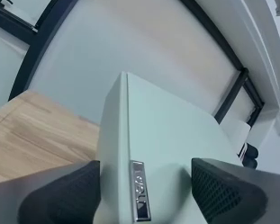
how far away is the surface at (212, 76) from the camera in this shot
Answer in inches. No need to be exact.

44

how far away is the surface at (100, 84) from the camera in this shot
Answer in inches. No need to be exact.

34

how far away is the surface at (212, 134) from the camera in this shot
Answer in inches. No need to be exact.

6

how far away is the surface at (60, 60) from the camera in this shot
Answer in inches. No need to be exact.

29

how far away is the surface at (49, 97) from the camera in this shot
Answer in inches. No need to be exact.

31

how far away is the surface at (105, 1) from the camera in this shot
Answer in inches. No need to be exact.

26

